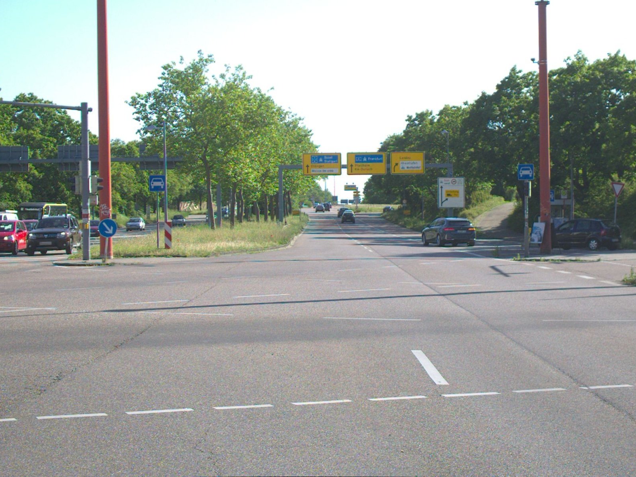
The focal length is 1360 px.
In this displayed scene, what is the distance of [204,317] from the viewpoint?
20362mm

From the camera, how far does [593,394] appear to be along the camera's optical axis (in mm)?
12136

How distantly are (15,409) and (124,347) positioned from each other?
4.92 metres

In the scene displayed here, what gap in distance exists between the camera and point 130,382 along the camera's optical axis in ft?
41.7

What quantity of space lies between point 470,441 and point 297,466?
4.89 feet

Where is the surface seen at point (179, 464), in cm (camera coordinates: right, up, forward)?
(-88, -141, 857)

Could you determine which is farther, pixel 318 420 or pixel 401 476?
pixel 318 420

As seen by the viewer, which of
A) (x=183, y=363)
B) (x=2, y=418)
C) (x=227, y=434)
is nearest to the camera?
(x=227, y=434)

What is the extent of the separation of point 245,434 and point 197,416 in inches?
33.6

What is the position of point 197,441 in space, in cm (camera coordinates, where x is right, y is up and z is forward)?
(-85, -143, 966)

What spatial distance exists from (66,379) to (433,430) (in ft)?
14.2

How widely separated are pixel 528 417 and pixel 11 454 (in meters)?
4.09

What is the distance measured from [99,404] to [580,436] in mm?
4021

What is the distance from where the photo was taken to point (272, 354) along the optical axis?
597 inches

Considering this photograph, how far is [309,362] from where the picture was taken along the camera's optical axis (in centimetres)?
1437

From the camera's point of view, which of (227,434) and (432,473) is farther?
(227,434)

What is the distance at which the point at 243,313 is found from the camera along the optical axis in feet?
69.4

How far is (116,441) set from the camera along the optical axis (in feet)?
31.2

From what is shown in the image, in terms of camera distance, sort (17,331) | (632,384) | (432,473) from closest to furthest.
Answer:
1. (432,473)
2. (632,384)
3. (17,331)

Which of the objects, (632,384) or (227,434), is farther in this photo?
(632,384)

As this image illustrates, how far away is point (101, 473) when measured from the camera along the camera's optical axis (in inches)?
327

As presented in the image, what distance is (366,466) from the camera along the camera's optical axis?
335 inches

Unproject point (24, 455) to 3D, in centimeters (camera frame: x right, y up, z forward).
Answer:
(-193, -142, 894)
